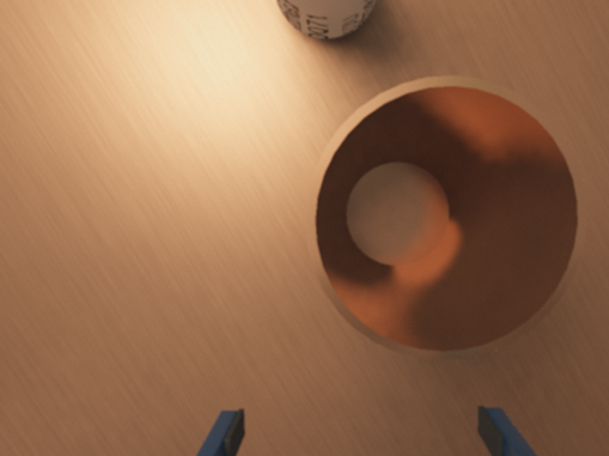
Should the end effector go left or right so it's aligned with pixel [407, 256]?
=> The answer is right.
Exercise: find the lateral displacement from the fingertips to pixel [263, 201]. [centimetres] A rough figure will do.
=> Looks like 5 centimetres left.
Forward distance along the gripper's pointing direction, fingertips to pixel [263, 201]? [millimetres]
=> About 106 millimetres, forward only.
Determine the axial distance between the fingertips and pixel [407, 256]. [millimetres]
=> 103 millimetres along the approach axis.
